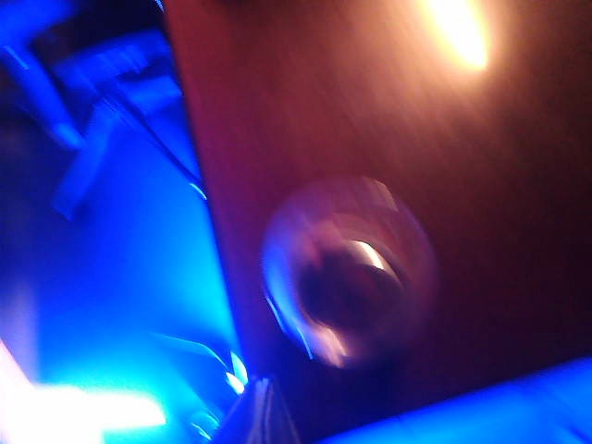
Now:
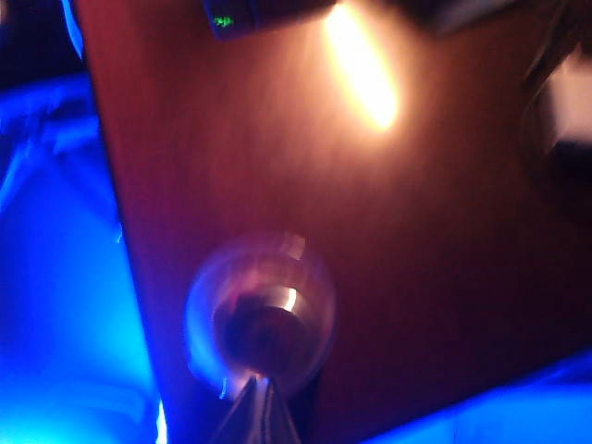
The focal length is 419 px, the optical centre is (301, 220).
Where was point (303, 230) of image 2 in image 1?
[386, 180]
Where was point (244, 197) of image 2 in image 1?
[323, 146]
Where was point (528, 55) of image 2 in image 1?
out of view
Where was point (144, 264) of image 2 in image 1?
[226, 213]
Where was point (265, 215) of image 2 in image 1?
[345, 164]
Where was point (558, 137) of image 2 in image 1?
out of view
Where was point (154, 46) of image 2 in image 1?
out of view
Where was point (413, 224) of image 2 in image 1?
[512, 172]
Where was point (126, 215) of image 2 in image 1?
[207, 166]
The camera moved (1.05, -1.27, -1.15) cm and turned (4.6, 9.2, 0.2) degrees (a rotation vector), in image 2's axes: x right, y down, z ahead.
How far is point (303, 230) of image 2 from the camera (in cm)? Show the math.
In image 1: (386, 180)
Lens distortion: small
Without the rotation = (386, 180) rotated by (-4.6, -9.2, -0.2) degrees = (317, 214)
Disparity in y = 214 - 230 = -16 px
Pixels from centre = 214 - 220 = -6 px
Depth = (focal length × move down - pixels from centre × move ahead) / disparity = (419 × (-1.27) - (-6) × (-1.15)) / (-16) = (-532.13 - 6.9) / (-16) = -539.03 / (-16) = 33.7 cm
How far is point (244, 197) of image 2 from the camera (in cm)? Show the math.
In image 1: (323, 146)
Lens distortion: small
Without the rotation = (323, 146) rotated by (-4.6, -9.2, -0.2) degrees = (255, 180)
Disparity in y = 180 - 197 = -17 px
Pixels from centre = 180 - 220 = -40 px
Depth = (focal length × move down - pixels from centre × move ahead) / disparity = (419 × (-1.27) - (-40) × (-1.15)) / (-17) = (-532.13 - 46) / (-17) = -578.13 / (-17) = 34.0 cm
